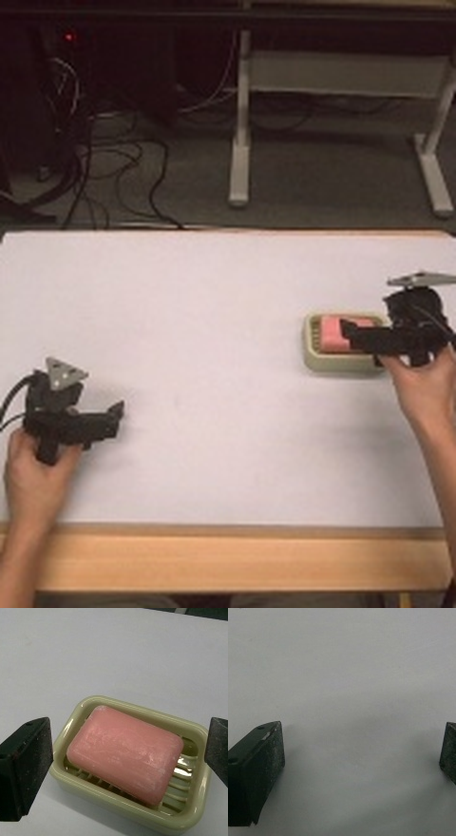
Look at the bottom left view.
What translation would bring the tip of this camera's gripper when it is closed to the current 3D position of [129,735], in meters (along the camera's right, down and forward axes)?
(0.004, 0.004, 0.042)

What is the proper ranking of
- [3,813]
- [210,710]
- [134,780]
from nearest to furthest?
1. [3,813]
2. [134,780]
3. [210,710]

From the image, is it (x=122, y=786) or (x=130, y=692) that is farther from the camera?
(x=130, y=692)

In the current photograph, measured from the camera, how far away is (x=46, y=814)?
0.565 feet

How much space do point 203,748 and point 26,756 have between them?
135 millimetres

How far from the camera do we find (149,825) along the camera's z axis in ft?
0.490

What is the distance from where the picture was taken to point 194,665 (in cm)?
24.5

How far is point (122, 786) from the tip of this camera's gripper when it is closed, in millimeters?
50

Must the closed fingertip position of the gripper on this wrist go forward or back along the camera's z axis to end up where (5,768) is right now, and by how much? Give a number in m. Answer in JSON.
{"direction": "back", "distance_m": 0.048}

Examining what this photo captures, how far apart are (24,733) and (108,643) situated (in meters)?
0.226

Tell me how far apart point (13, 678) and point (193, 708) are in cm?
21.6

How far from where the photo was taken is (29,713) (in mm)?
229

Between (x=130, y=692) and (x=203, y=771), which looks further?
(x=130, y=692)

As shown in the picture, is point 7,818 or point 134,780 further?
point 134,780

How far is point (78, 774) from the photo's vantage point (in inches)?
6.44

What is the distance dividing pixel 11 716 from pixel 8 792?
7.24 inches

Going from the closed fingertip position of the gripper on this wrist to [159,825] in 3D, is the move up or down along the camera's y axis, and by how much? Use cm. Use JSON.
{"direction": "down", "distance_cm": 6.4}

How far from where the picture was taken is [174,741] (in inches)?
5.94

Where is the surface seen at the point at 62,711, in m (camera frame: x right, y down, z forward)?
(-0.057, -0.011, 0.226)

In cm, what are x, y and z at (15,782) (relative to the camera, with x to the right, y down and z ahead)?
(-3.2, 2.0, 6.7)

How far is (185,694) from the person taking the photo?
0.224 meters

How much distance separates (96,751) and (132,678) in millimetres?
121

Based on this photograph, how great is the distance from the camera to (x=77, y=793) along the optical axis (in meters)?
0.166

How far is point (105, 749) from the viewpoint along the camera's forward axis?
0.151 meters

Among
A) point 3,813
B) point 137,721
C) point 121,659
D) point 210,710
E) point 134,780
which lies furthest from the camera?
point 121,659

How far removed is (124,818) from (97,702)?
0.101 meters

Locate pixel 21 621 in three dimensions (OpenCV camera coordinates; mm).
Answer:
(-145, -157, 318)
